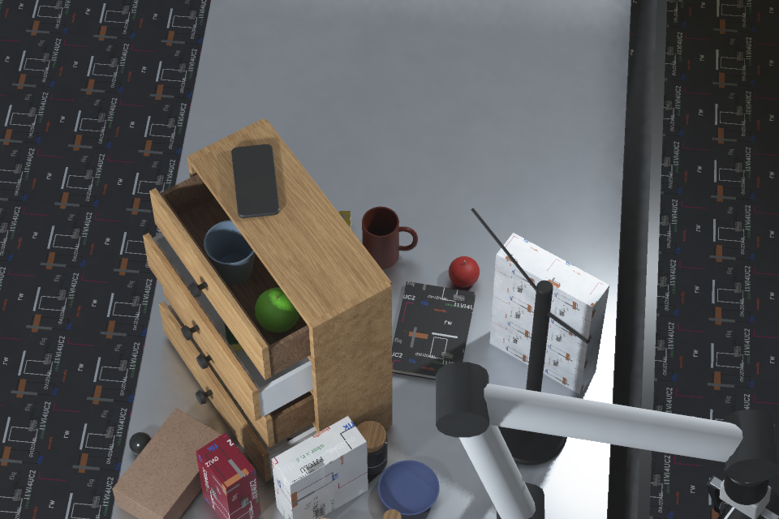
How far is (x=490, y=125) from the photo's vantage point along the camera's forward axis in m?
4.183

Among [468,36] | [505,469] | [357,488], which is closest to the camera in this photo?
[505,469]

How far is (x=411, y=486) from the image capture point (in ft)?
12.228

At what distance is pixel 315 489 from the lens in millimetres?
3597

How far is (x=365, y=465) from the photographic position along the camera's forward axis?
364.2 cm

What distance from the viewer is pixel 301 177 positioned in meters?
3.528

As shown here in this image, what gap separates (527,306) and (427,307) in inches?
10.93

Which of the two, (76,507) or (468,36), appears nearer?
(468,36)

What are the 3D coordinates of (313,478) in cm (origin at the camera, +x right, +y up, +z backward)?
(-13.1, -38.0, -356.2)

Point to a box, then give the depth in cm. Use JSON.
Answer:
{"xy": [568, 304], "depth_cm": 362.2}

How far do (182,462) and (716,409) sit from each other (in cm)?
158.9

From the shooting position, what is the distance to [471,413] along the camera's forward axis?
10.162 ft

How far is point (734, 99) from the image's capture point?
208.71 inches

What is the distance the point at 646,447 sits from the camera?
318.8 cm

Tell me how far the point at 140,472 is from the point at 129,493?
4.5 cm

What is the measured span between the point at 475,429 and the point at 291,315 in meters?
0.458

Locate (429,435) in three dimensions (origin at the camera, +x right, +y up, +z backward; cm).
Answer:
(7.4, -32.3, -379.0)
